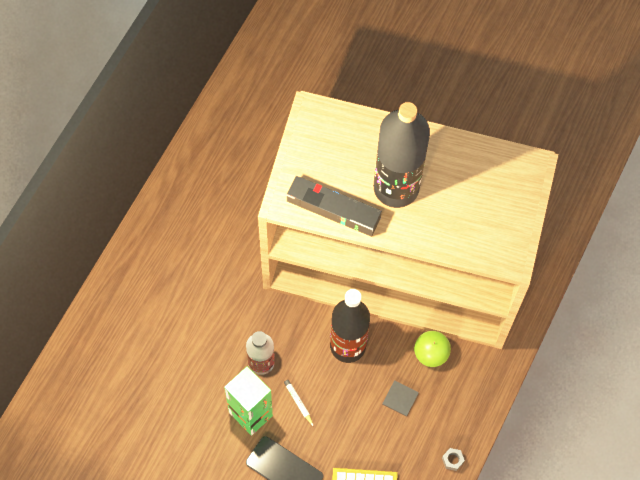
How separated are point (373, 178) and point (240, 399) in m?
0.496

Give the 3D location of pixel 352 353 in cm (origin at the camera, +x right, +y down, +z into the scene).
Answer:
(6.7, 23.2, 284.6)

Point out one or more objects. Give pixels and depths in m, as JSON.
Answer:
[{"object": "tile", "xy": [400, 398], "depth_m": 2.870}]

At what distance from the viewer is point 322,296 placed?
2.943 m

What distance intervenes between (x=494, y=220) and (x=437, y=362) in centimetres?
39.0

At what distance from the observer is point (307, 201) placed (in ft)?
8.461

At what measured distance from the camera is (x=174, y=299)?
9.688 ft

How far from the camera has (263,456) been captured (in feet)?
9.247

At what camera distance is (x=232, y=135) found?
3.102 meters

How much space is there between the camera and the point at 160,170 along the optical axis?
3067mm

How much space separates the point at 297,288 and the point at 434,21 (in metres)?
0.736

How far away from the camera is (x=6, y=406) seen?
2.851 meters

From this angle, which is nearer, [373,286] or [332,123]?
[332,123]

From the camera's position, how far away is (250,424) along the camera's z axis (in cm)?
276.2

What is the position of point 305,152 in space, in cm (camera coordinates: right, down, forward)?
(-2.8, -16.7, 265.7)

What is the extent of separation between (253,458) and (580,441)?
4.285ft

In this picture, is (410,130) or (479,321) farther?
(479,321)

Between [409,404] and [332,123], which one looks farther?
[409,404]
